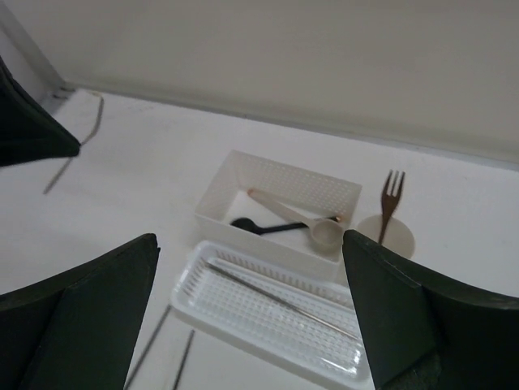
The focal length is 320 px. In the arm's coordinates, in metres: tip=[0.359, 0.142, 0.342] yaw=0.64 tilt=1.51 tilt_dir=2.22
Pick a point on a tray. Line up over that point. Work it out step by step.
Tray: at (185, 273)
Where the gripper would land: (282, 360)
Gap right in the image ≈ -0.128 m
Gap up in the image ≈ 0.106 m
Image right, in the arm's axes = (cos(yaw), sin(yaw)) = (cos(0.64), sin(0.64)) = (0.802, 0.597)
Image up, in the arm's axes = (-sin(yaw), cos(yaw)) = (-0.597, 0.802)
Move = gap right · image right + gap up · image up = -0.128 · (0.802, 0.597) + 0.106 · (-0.597, 0.802) = (-0.166, 0.009) m
Target = tip + move = (0.359, 0.142) + (-0.166, 0.009) = (0.193, 0.151) m
Length of the move = √((-0.166)² + 0.009²) = 0.166 m
Already lined up (within 0.02 m)? 0.166 ≥ 0.02, so no
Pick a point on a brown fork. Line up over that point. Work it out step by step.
Brown fork: at (390, 199)
Where the gripper would land: (282, 360)
Gap right in the image ≈ 0.147 m
Gap up in the image ≈ 0.161 m
Image right, in the arm's axes = (cos(yaw), sin(yaw)) = (cos(0.64), sin(0.64)) = (0.802, 0.597)
Image up, in the arm's axes = (-sin(yaw), cos(yaw)) = (-0.597, 0.802)
Move = gap right · image right + gap up · image up = 0.147 · (0.802, 0.597) + 0.161 · (-0.597, 0.802) = (0.022, 0.217) m
Target = tip + move = (0.359, 0.142) + (0.022, 0.217) = (0.381, 0.359) m
Length of the move = √(0.022² + 0.217²) = 0.218 m
Already lined up (within 0.02 m)? 0.218 ≥ 0.02, so no
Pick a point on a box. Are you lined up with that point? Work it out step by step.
Box: at (280, 179)
Where the gripper would land: (282, 360)
Gap right in the image ≈ 0.012 m
Gap up in the image ≈ 0.238 m
Image right, in the arm's axes = (cos(yaw), sin(yaw)) = (cos(0.64), sin(0.64)) = (0.802, 0.597)
Image up, in the arm's axes = (-sin(yaw), cos(yaw)) = (-0.597, 0.802)
Move = gap right · image right + gap up · image up = 0.012 · (0.802, 0.597) + 0.238 · (-0.597, 0.802) = (-0.132, 0.198) m
Target = tip + move = (0.359, 0.142) + (-0.132, 0.198) = (0.227, 0.340) m
Length of the move = √((-0.132)² + 0.198²) = 0.238 m
Lined up (within 0.02 m)? 0.238 ≥ 0.02, so no
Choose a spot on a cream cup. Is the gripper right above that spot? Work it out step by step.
Cream cup: at (398, 241)
Where the gripper would land: (282, 360)
Gap right in the image ≈ 0.159 m
Gap up in the image ≈ 0.125 m
Image right, in the arm's axes = (cos(yaw), sin(yaw)) = (cos(0.64), sin(0.64)) = (0.802, 0.597)
Image up, in the arm's axes = (-sin(yaw), cos(yaw)) = (-0.597, 0.802)
Move = gap right · image right + gap up · image up = 0.159 · (0.802, 0.597) + 0.125 · (-0.597, 0.802) = (0.053, 0.195) m
Target = tip + move = (0.359, 0.142) + (0.053, 0.195) = (0.412, 0.337) m
Length of the move = √(0.053² + 0.195²) = 0.202 m
Lined up (within 0.02 m)? 0.202 ≥ 0.02, so no
